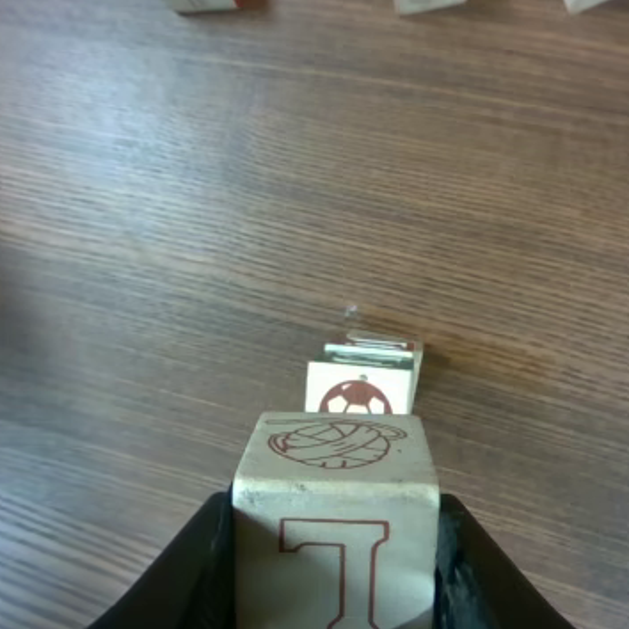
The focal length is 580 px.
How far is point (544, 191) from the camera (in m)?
0.238
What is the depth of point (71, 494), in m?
0.275
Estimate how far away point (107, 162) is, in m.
0.265
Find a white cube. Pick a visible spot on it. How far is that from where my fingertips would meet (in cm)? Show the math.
Where the fingertips would meet: at (336, 523), depth ≈ 9.5 cm
White cube: at (336, 480), depth ≈ 8.4 cm
Ahead = object depth - fingertip depth = 8.4 - 9.5 = -1.1 cm
Right of the fingertips ≈ 0.0 cm
Down from the fingertips ≈ -1.0 cm
Distance = √(ahead² + right² + down²) = √((-1.1)² + 0.0² + (-1.0)²) = 1.5 cm
